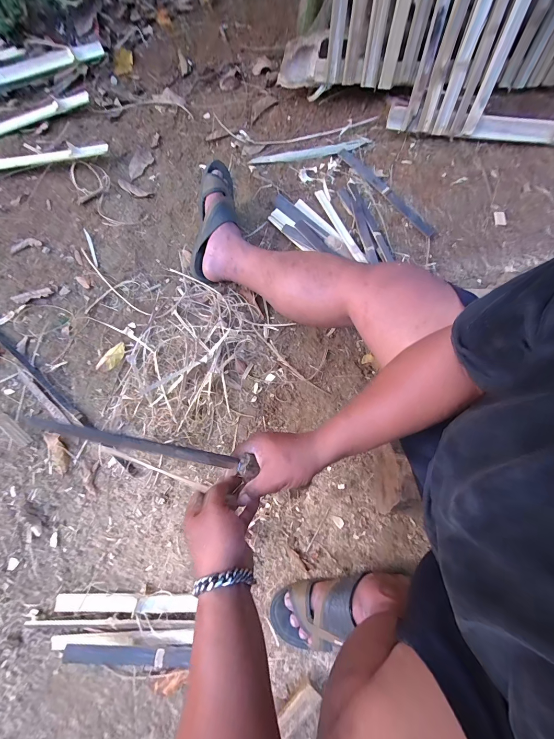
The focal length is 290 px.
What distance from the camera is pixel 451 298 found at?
1.363 feet

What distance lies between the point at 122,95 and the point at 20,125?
30.6 centimetres

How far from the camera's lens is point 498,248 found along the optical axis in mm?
733

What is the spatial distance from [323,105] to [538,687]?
113.8 centimetres

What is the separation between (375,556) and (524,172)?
1003mm

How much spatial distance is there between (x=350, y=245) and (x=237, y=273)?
0.289 metres

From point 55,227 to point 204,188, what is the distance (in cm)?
43.8

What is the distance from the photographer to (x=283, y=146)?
81.0cm

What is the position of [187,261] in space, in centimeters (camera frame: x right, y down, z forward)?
(-22.5, -27.2, 74.1)

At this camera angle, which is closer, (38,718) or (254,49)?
(38,718)

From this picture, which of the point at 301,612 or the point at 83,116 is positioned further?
the point at 83,116

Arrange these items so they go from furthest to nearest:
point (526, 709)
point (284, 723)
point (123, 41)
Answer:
point (123, 41), point (284, 723), point (526, 709)

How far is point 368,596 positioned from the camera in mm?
478

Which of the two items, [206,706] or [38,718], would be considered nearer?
[206,706]

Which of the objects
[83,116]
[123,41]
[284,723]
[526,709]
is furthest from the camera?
[123,41]

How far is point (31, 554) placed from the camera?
597 mm

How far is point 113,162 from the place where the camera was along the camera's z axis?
2.704 ft

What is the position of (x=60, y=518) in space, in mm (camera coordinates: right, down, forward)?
(-448, 308, 611)

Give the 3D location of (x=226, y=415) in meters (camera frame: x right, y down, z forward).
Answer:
(-0.111, 0.100, 0.643)

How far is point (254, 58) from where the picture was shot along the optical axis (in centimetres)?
92.9

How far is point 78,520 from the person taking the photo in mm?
609

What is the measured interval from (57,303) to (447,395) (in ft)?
2.802

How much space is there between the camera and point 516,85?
31.60 inches
